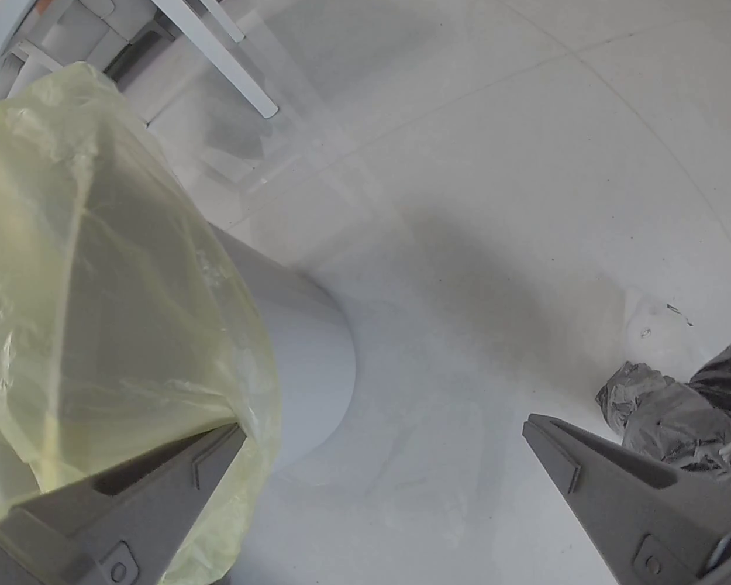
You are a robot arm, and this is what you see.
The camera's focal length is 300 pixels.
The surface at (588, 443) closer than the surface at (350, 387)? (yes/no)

yes

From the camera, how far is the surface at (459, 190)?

10.8 inches

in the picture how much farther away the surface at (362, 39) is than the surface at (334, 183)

2.0 inches

